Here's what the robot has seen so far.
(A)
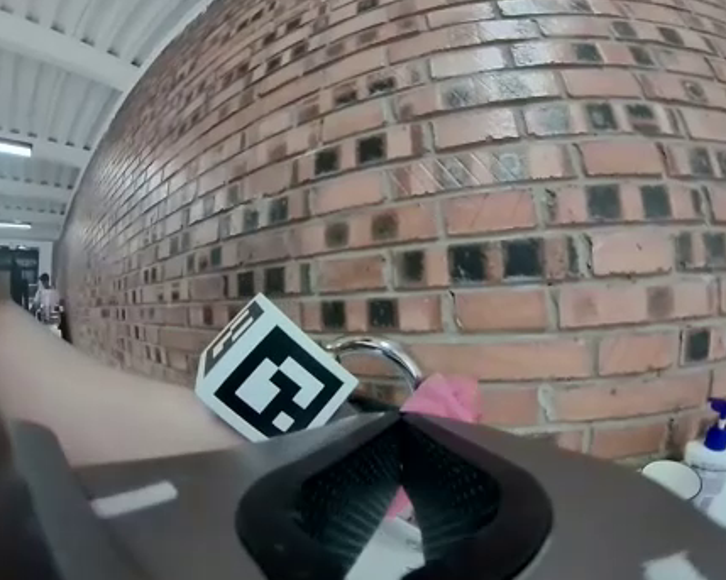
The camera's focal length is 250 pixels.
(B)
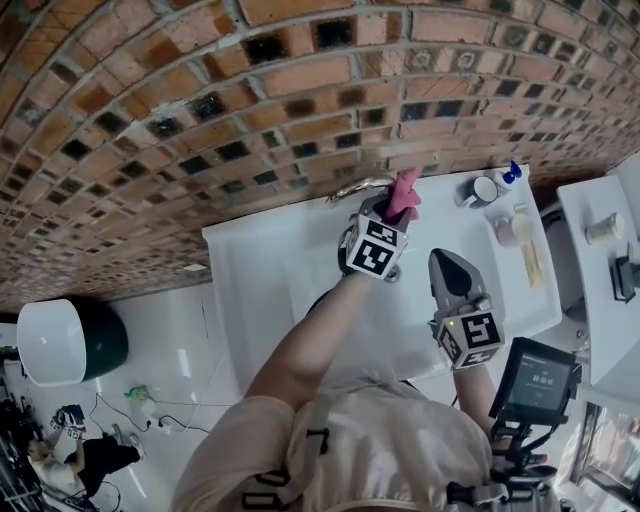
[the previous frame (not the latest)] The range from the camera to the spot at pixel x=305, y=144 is 40.6 centimeters.
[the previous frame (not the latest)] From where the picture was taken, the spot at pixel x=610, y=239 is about 21.3 centimeters away.
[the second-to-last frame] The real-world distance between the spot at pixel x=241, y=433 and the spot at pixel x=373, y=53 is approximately 54.0 centimeters.
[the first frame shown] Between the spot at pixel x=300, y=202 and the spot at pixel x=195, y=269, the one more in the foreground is the spot at pixel x=300, y=202.
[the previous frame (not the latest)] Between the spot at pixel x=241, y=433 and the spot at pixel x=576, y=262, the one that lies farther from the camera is the spot at pixel x=576, y=262.
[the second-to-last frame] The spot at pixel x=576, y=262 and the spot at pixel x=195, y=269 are 71.8 centimeters apart.
